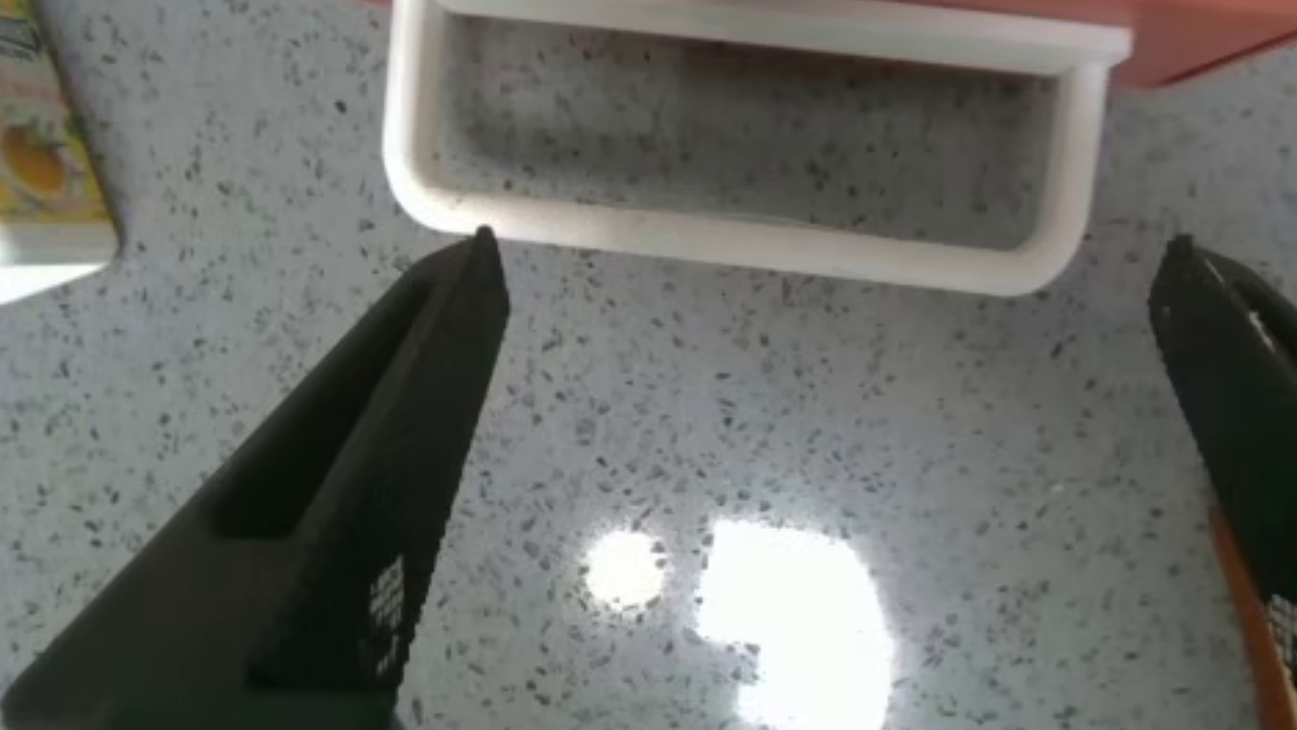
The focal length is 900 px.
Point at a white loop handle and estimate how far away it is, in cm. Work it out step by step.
Location: (761, 17)
Endpoints: (389, 86), (1092, 165)
Span in the image = sqrt((1092 - 389)^2 + (165 - 86)^2) = 707 px
Physical span ≈ 14.7 cm
Depth = focal length * physical span / span in the image = 900 * 14.7 / 707 = 18.7 cm
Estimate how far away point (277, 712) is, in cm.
6.2
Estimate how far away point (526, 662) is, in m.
0.243
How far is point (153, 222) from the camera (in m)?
0.237
